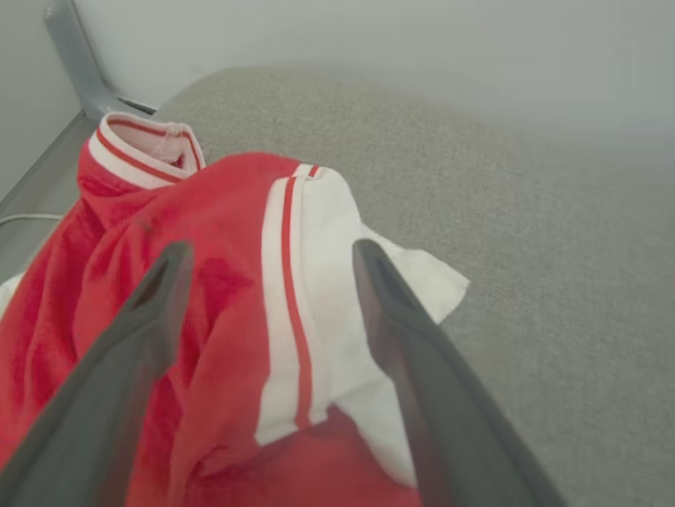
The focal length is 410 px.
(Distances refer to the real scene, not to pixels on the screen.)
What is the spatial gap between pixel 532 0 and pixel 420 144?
21.7 centimetres

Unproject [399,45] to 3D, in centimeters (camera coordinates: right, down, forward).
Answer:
(7.0, -23.6, 45.0)

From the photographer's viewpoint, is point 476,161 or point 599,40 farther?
point 599,40

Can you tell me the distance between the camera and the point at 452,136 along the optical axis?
0.294 meters

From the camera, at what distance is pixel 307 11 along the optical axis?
0.452 meters

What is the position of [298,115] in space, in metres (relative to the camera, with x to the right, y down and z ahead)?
(-0.029, -0.103, 0.291)

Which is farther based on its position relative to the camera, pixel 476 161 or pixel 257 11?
pixel 257 11

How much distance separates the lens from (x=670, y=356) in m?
0.218

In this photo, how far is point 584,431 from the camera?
193 mm

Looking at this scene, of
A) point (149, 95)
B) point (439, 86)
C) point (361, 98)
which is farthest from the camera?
point (149, 95)

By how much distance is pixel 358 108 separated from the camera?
301 millimetres

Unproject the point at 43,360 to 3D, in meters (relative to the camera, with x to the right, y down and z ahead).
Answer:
(-0.104, 0.038, 0.132)

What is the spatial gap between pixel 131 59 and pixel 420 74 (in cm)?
49.1

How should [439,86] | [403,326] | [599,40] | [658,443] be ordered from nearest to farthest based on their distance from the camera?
[403,326]
[658,443]
[599,40]
[439,86]

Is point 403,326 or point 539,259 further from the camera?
point 539,259

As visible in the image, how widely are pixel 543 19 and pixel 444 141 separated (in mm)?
205

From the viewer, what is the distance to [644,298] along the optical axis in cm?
23.5

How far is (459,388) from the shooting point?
69 mm

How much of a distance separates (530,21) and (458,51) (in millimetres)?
73

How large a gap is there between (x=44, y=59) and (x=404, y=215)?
0.568 metres

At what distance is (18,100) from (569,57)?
66.5 centimetres

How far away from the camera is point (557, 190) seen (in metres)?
0.275

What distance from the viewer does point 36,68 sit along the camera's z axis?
48.6 cm
